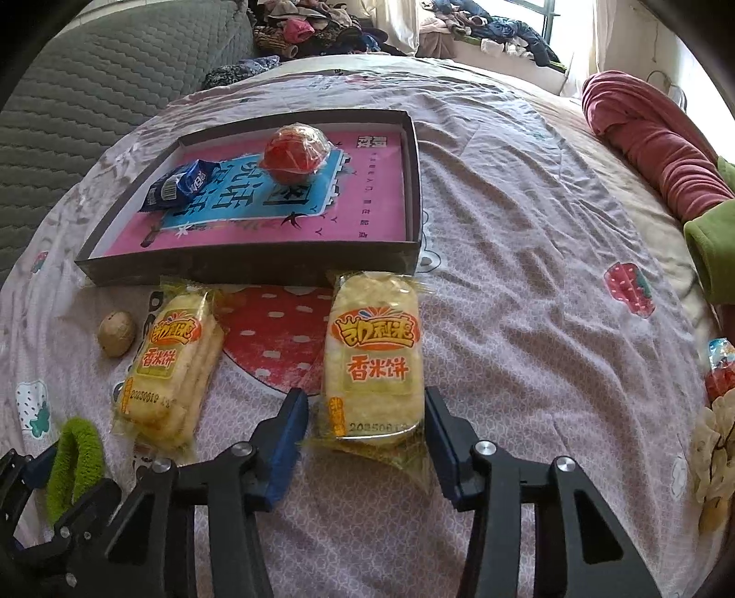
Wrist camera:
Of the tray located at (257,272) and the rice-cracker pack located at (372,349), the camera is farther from the tray.
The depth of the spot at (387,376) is 10.4 centimetres.
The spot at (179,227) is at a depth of 19.9 centimetres.
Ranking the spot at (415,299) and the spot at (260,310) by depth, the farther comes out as the spot at (260,310).
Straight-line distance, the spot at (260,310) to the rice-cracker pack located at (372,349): 7.8 centimetres.
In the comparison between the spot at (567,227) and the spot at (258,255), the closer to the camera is the spot at (258,255).
